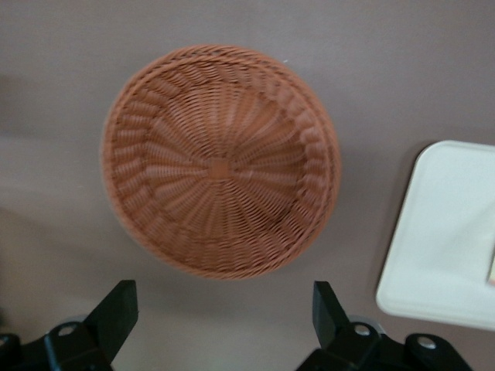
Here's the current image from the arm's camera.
How much should the end effector move right or left, up or down, and forward or back to get to the basket at (220,162)? Report lengths in mm. Tell me briefly. -> 26 millimeters left, 48 millimeters up and 249 millimeters forward from the fingertips.
Left/right offset of the tray at (441,231) with respect to the end effector? Report lengths in mm. Tell me briefly. -> Approximately 281 millimeters right.
Would the gripper still be short of the tray at (441,231) after advancing 500 millimeters in the direction it points? (Y/N) -> N
